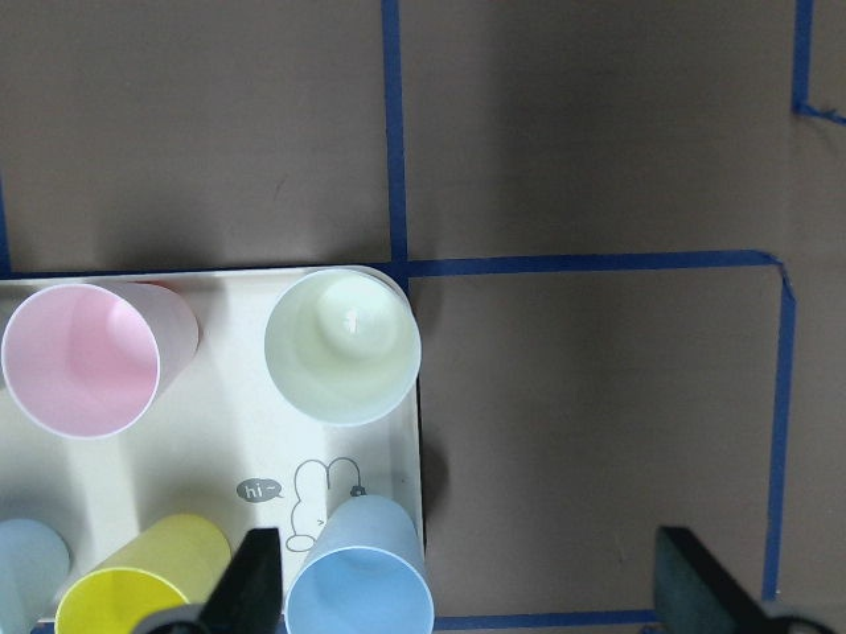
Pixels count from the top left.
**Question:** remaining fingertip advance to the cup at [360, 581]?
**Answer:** 21.3 cm.

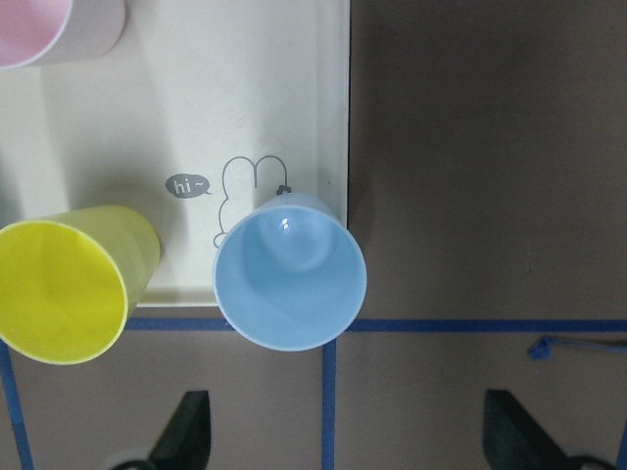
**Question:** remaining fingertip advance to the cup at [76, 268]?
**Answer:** 12.3 cm.

